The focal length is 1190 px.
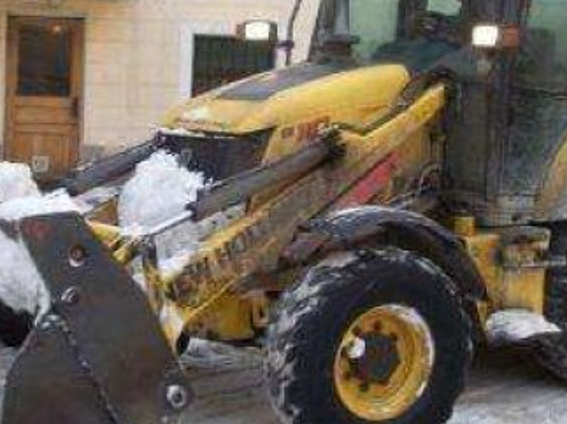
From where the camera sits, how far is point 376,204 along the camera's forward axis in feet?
18.2

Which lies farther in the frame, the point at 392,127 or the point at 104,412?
the point at 392,127

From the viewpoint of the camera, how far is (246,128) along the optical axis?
528 cm

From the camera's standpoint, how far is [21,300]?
176 inches

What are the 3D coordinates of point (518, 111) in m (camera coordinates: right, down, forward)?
(1.17, -0.50, 5.93)

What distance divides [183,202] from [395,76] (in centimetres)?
130

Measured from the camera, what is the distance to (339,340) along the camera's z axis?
4749mm

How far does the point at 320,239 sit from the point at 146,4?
10.3 metres

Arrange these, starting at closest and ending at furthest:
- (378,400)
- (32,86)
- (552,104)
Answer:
1. (378,400)
2. (552,104)
3. (32,86)

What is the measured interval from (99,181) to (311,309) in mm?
1510

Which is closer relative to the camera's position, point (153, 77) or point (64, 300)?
point (64, 300)

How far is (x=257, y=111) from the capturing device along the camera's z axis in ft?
17.5

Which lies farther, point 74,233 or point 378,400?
point 378,400

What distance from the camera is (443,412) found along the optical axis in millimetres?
5094

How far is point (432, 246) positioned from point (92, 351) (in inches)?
67.9

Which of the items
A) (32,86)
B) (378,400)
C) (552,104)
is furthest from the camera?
(32,86)

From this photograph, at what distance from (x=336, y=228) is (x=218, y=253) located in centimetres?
49

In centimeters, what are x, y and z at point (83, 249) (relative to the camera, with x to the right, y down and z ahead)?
(-71, 13, 427)

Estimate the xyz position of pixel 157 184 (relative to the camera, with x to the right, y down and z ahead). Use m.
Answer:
(-0.57, -0.12, 5.37)

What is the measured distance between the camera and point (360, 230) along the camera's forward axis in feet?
16.0

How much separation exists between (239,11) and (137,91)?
1.63m

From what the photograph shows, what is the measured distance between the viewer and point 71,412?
4165 millimetres

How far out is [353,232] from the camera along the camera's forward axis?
487 cm
